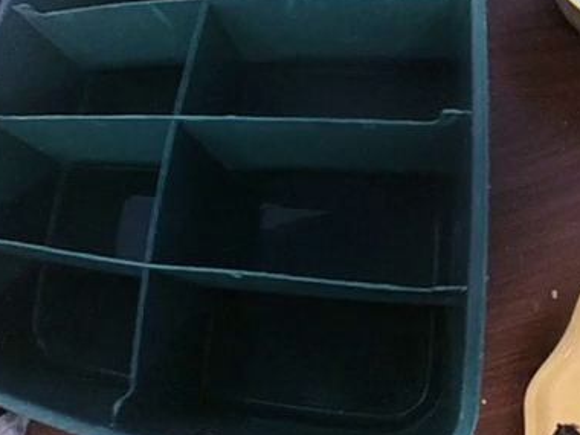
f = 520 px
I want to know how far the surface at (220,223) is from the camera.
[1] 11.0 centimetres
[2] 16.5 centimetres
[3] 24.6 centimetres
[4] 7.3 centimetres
3
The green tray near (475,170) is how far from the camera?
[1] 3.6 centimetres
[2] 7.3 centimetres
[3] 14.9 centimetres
3
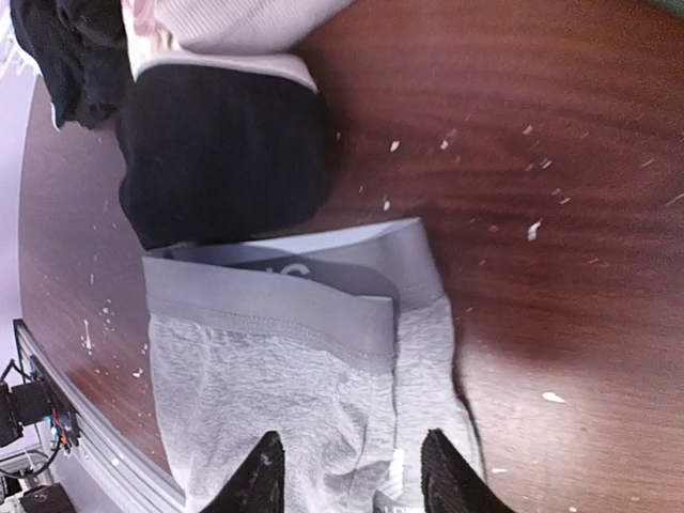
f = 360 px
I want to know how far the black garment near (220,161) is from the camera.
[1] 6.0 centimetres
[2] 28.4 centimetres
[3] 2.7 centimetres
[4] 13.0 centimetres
4
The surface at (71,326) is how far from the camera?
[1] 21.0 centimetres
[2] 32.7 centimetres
2
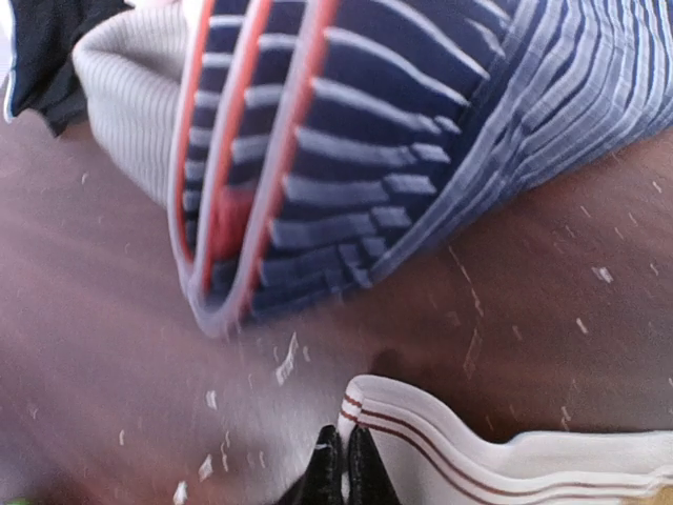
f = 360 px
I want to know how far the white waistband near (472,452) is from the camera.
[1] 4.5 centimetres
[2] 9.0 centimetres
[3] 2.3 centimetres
2
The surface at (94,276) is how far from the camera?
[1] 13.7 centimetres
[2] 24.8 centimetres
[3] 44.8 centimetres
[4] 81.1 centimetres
1
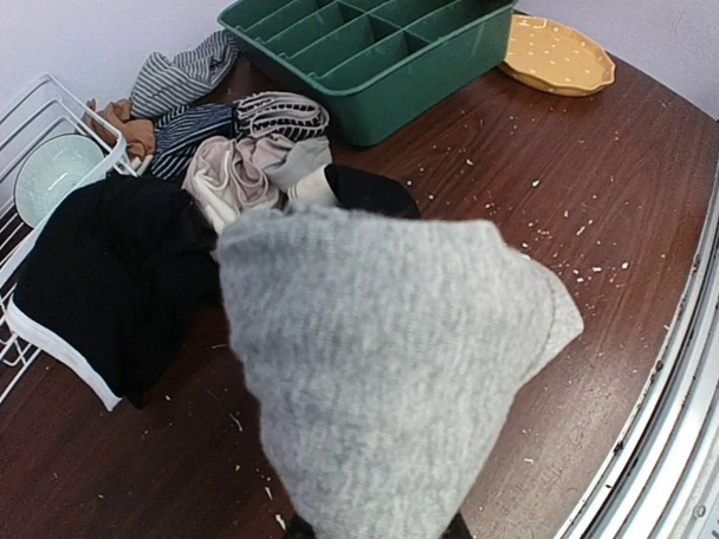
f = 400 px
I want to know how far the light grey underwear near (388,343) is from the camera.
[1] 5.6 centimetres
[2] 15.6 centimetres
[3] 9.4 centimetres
1
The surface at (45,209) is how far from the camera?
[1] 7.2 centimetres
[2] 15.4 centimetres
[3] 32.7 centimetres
3
